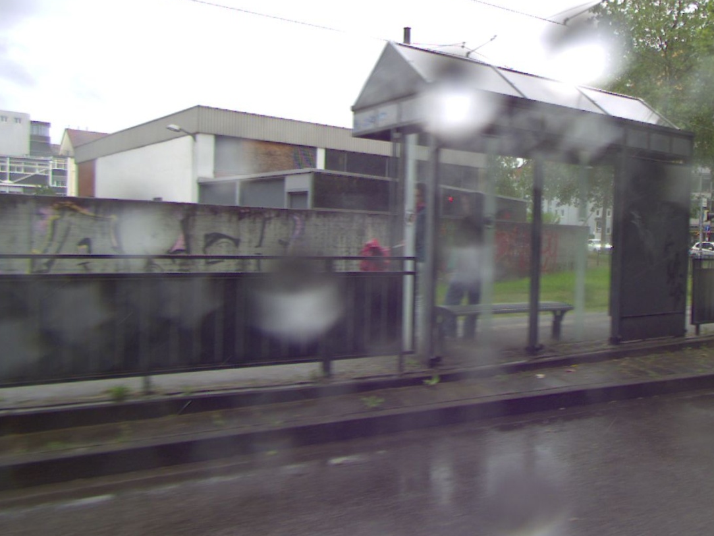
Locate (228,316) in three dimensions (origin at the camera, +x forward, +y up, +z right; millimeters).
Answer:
(5255, -358, -987)

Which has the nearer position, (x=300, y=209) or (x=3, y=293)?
(x=3, y=293)

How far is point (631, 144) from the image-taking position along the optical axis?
24.3ft

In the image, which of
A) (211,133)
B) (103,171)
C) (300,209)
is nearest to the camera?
(300,209)

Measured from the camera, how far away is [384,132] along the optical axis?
24.8 ft

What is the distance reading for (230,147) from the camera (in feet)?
84.2

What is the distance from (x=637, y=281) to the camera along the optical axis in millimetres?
7644

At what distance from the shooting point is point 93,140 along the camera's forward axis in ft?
97.5

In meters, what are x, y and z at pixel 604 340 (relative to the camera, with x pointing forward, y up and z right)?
(7.43, -0.83, 2.93)

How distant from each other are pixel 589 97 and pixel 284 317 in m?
4.69

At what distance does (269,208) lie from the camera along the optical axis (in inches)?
589

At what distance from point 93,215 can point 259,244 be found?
3.35 m

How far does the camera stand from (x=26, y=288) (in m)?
12.9

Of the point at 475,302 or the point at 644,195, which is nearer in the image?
the point at 475,302

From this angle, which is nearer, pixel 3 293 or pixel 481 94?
pixel 481 94

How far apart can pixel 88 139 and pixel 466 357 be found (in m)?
28.0

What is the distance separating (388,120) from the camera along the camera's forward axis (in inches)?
260

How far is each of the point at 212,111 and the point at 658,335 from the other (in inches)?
645

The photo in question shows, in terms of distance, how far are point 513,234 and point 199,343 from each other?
55.0ft

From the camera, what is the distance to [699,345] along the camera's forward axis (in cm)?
791

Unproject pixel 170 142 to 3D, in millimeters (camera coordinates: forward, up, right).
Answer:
(22326, 4038, -6138)

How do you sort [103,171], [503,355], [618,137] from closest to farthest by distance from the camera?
[503,355], [618,137], [103,171]

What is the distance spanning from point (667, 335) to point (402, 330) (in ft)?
12.5
